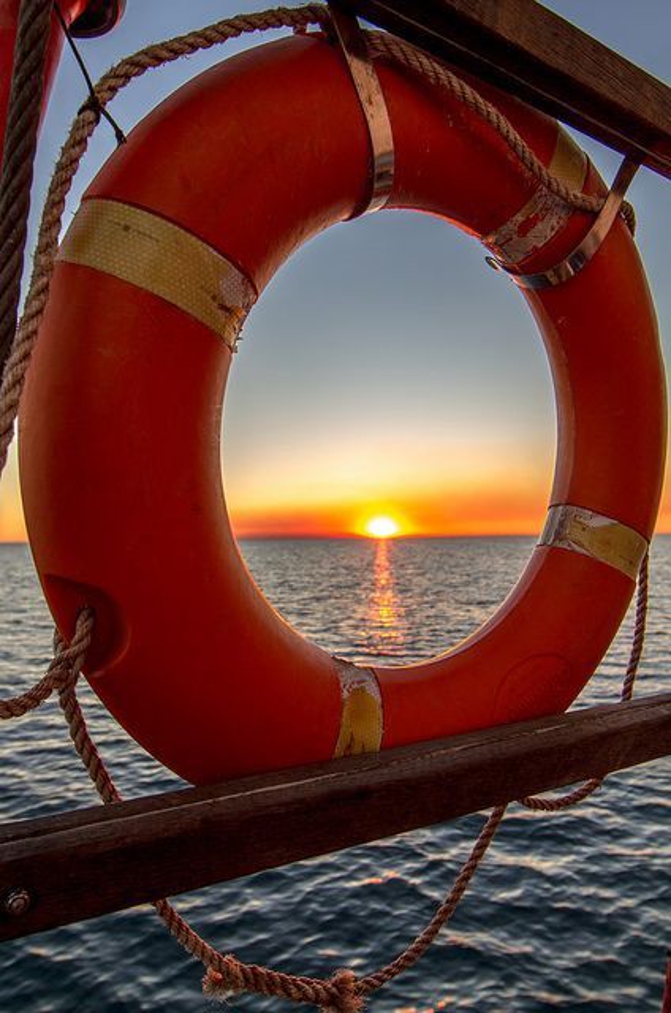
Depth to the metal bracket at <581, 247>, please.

It's 101.3 cm away.

